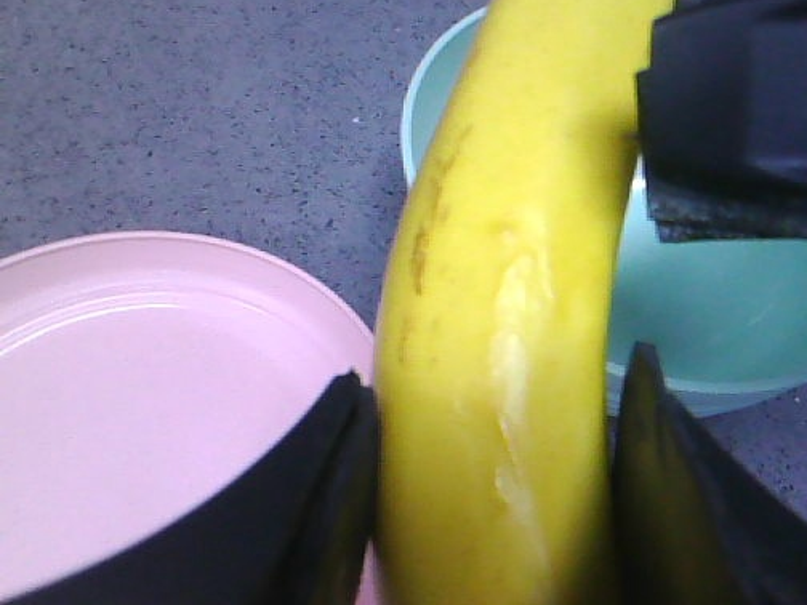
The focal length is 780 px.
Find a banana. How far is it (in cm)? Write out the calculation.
Location: (498, 316)
Endpoints: (385, 285), (610, 304)
Apparent span = √((610 − 385)² + (304 − 285)²) = 226 px
Physical span ≈ 3.4 cm
Depth = focal length × physical span / apparent span = 780 × 3.4 / 226 = 11.7 cm
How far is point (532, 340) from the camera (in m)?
0.108
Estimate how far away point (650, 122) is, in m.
0.108
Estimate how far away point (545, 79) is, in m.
0.124
